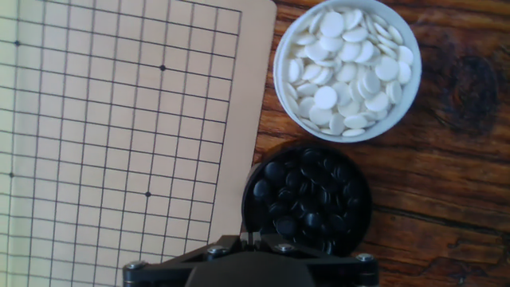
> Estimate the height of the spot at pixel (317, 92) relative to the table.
4.4 centimetres
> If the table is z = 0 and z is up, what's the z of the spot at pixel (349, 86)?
4.6 centimetres
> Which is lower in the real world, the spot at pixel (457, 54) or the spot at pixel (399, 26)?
the spot at pixel (457, 54)
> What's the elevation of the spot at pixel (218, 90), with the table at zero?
0.0 centimetres
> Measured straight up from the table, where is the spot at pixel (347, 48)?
4.7 centimetres
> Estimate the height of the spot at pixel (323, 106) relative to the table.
4.7 centimetres
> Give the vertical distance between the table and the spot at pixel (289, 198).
3.6 centimetres
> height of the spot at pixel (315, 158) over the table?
4.4 centimetres
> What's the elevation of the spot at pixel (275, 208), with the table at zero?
3.7 centimetres
